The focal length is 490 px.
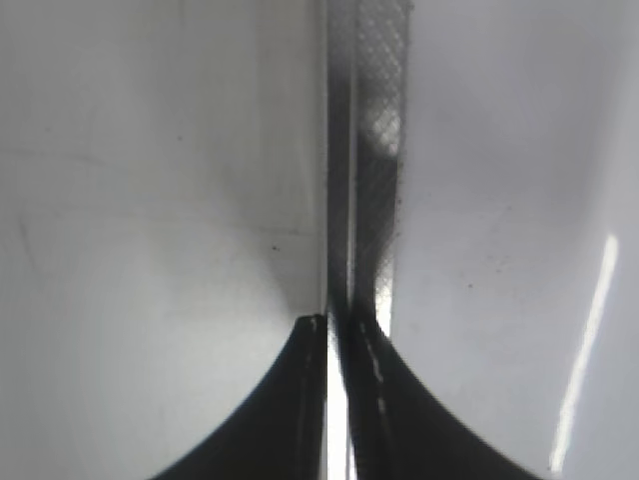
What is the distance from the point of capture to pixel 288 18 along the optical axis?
9.9cm

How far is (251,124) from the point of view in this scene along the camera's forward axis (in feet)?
0.35

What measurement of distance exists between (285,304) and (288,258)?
0.01 metres

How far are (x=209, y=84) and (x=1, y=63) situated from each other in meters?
0.04

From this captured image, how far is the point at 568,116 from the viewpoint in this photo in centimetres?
10.9

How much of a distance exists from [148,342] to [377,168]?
0.07 meters

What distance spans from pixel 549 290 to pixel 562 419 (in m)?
0.04

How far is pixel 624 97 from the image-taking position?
108mm

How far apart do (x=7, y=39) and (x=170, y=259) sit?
0.06 m

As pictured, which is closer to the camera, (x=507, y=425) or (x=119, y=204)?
(x=119, y=204)

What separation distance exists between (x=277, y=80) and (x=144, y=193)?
39mm

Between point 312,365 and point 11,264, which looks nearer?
point 312,365

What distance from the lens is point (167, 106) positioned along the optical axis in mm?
105

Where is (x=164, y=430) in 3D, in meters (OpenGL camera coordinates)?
(-0.043, -0.058, -0.138)

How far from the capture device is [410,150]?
0.362ft

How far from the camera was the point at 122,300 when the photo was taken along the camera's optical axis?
0.396 ft

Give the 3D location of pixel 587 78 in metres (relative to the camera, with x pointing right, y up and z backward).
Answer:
(0.057, 0.031, -0.106)

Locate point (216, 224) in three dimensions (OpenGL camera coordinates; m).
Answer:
(-0.024, 0.000, -0.116)

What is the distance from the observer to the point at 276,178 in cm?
11.2

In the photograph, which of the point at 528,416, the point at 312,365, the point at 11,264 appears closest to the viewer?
the point at 312,365

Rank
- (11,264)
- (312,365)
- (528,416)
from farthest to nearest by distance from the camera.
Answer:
(528,416)
(11,264)
(312,365)

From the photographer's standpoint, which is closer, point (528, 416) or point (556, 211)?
point (556, 211)

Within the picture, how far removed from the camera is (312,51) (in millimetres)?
102
